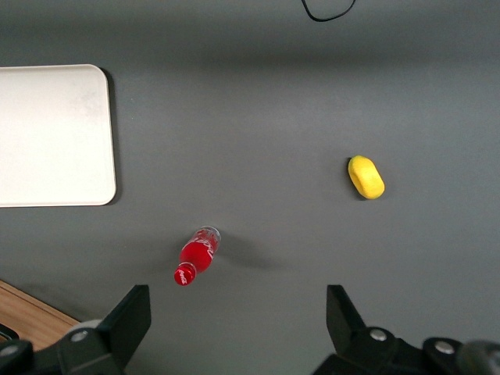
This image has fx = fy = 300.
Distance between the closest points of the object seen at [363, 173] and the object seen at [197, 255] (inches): 10.5
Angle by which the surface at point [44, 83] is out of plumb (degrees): 89
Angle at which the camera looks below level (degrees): 83
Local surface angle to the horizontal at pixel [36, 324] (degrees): 90
